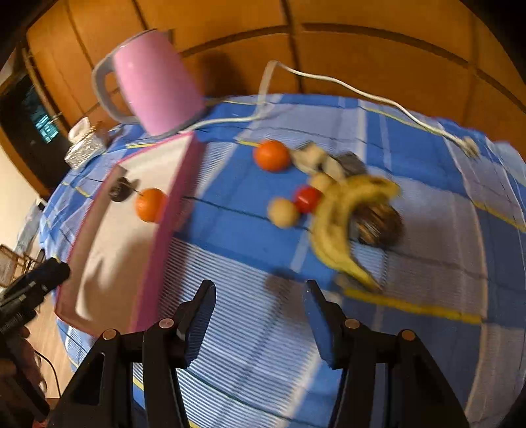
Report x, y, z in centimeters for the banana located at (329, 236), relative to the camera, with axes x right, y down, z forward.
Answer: (5.6, 0.6, 15.2)
